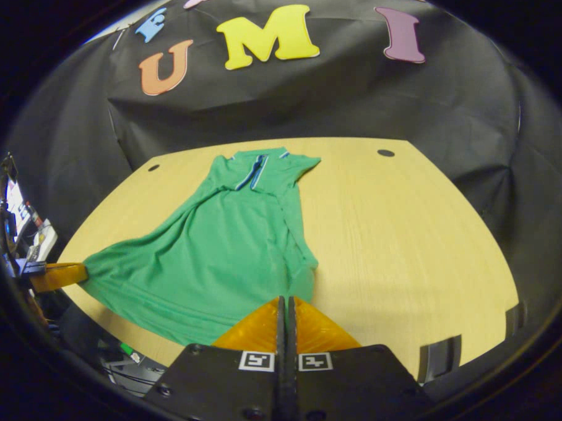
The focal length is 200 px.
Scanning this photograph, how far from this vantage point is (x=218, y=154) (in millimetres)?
639

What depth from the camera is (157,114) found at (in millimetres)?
672

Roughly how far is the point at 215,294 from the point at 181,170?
50.4cm

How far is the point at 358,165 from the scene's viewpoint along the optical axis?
46.9 centimetres

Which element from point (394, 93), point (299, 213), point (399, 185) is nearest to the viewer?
point (299, 213)

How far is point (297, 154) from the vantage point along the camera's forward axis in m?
0.554

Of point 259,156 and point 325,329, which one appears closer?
point 325,329

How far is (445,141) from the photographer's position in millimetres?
465

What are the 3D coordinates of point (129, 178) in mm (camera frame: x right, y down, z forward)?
(-639, -157, 642)

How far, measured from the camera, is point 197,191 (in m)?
0.428

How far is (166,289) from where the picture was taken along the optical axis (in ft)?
0.783

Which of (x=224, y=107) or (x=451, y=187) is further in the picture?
(x=224, y=107)

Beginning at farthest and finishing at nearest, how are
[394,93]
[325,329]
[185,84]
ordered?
1. [185,84]
2. [394,93]
3. [325,329]

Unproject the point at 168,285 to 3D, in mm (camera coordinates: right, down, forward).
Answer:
(-172, 128, 244)

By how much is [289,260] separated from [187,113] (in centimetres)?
79.0

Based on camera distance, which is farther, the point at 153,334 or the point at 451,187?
the point at 451,187

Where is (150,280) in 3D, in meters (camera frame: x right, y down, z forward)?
(-0.211, 0.125, 0.246)

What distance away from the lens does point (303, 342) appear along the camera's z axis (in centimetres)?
8.0

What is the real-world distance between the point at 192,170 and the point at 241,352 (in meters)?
0.598

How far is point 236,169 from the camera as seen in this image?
0.500 m

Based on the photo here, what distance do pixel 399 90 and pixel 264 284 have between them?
28.91 inches

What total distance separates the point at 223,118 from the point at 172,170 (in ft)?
1.018

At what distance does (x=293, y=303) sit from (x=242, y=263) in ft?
0.538
